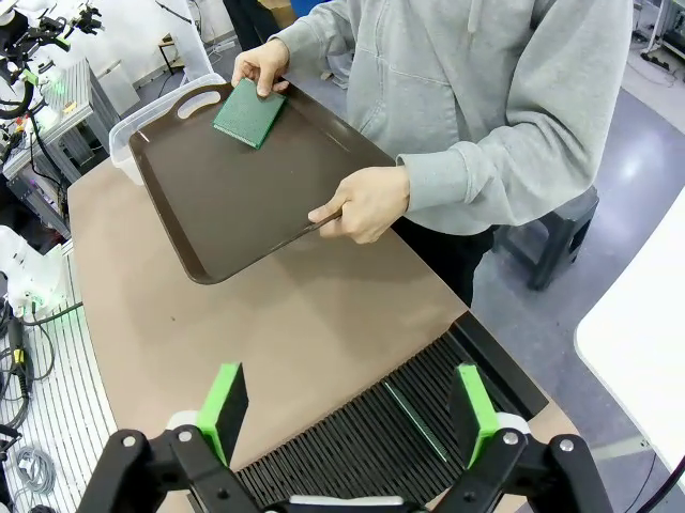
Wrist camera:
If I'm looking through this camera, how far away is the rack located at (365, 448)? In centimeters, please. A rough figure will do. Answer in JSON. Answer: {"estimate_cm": 47}
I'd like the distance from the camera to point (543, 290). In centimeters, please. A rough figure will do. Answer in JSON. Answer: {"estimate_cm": 145}
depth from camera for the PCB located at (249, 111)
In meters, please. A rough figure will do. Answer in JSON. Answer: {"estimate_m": 0.59}
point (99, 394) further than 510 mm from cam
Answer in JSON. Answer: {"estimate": true}
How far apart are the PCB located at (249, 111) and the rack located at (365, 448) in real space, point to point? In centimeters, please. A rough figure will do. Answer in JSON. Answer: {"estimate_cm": 55}
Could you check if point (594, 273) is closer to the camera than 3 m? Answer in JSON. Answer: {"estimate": true}
